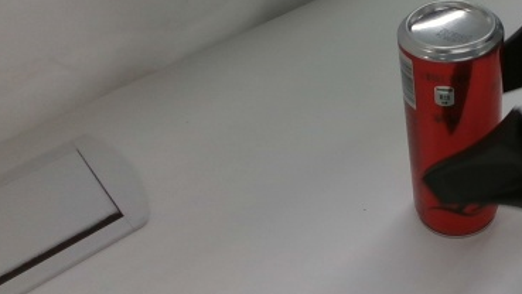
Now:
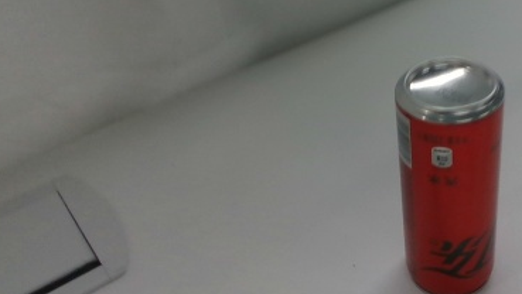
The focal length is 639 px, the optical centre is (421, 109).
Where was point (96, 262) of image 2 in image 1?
[119, 213]
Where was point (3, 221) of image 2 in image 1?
[26, 179]
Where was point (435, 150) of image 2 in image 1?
[437, 89]
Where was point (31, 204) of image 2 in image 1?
[53, 162]
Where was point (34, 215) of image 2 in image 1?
[56, 172]
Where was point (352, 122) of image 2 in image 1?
[359, 75]
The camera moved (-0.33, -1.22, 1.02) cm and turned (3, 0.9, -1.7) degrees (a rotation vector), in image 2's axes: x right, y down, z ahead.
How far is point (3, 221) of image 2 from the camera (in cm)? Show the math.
Same point in image 1: (26, 179)
Lens distortion: small
Without the rotation = (26, 179) rotated by (-3, -0.9, 1.7) degrees = (7, 202)
Shift in y = 202 - 221 = -19 px
Pixels from centre = 202 - 109 = 93 px
Depth = (focal length × move down - pixels from centre × move ahead) / shift = (639 × (-1.22) - 93 × 1.02) / (-19) = (-779.58 - 94.86) / (-19) = -874.44 / (-19) = 46.0 cm
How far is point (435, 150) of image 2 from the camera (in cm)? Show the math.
Same point in image 1: (437, 89)
Lens distortion: small
Without the rotation = (437, 89) rotated by (-3, -0.9, 1.7) degrees = (427, 123)
Shift in y = 123 - 150 = -27 px
Pixels from centre = 123 - 109 = 14 px
Depth = (focal length × move down - pixels from centre × move ahead) / shift = (639 × (-1.22) - 14 × 1.02) / (-27) = (-779.58 - 14.28) / (-27) = -793.86 / (-27) = 29.4 cm
